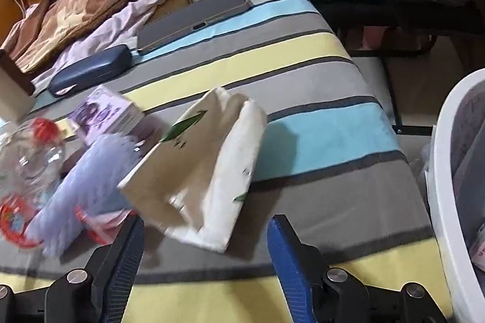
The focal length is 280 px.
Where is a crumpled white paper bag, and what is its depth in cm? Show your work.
Pixel: (205, 164)
Opposite edges: (166, 235), (220, 87)
Apparent size = √((220 − 166)² + (235 − 87)²) = 158 px
Actual size ≈ 9.5 cm
Depth = focal length × actual size / apparent size = 280 × 9.5 / 158 = 16.8 cm
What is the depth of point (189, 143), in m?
0.164
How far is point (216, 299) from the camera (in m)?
0.133
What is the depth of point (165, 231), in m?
0.169
